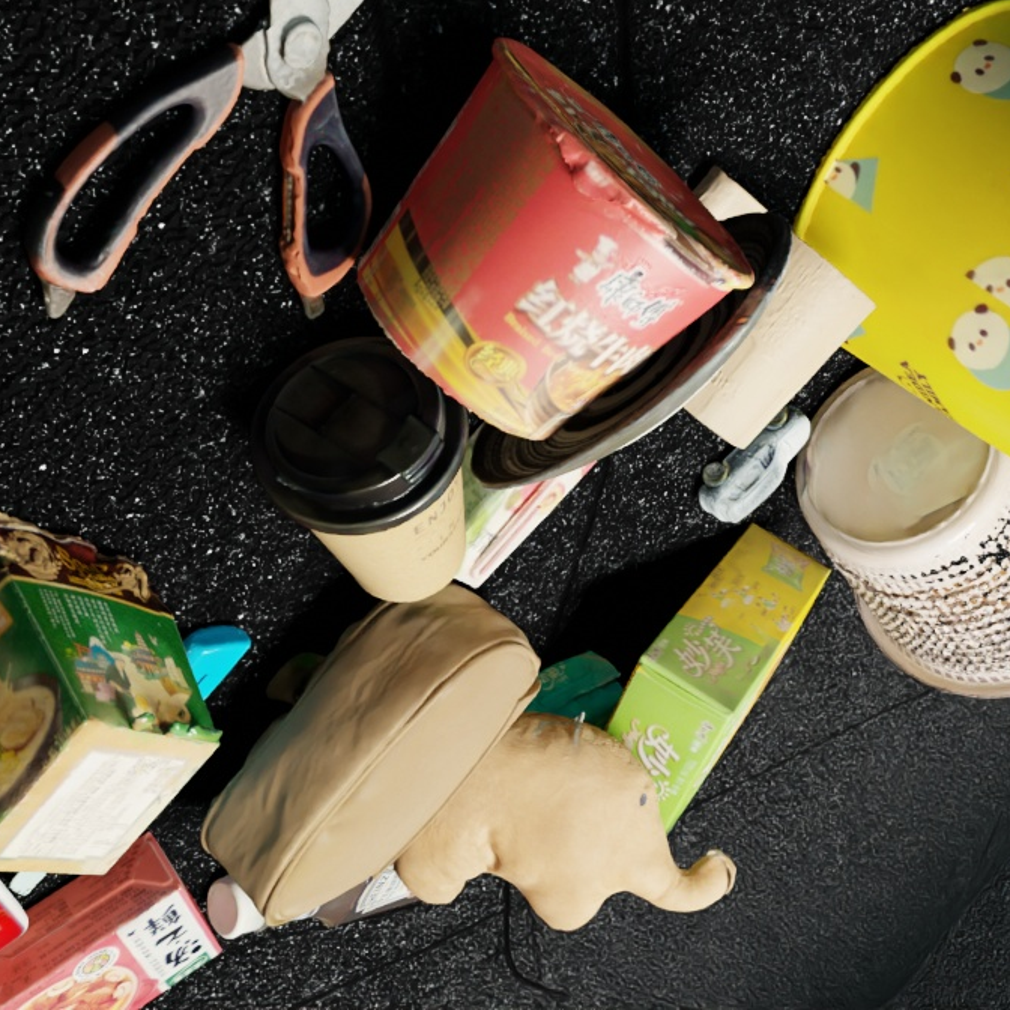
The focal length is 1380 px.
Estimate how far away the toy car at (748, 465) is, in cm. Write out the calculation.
Edge pixels: (699, 505), (811, 424)
Physical span across the view ≈ 9.1 cm
Span in pixels = √((811 - 699)² + (505 - 424)²) = 138 px
Distance from the camera = focal length · physical span / span in pixels = 1380 · 9.1 / 138 = 91.0 cm
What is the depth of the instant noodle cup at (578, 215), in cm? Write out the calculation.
Edge pixels: (497, 41), (745, 289)
Physical span across the view ≈ 14.2 cm
Span in pixels = √((745 - 497)² + (289 - 41)²) = 351 px
Distance from the camera = focal length · physical span / span in pixels = 1380 · 14.2 / 351 = 55.8 cm
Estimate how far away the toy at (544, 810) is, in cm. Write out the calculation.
Edge pixels: (393, 865), (736, 865)
Physical span across the view ≈ 21.4 cm
Span in pixels = 736 - 393 = 343 px
Distance from the camera = focal length · physical span / span in pixels = 1380 · 21.4 / 343 = 86.1 cm
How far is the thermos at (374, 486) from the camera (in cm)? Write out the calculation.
Edge pixels: (381, 338), (381, 600)
Physical span across the view ≈ 11.9 cm
Span in pixels = 600 - 338 = 262 px
Distance from the camera = focal length · physical span / span in pixels = 1380 · 11.9 / 262 = 62.7 cm
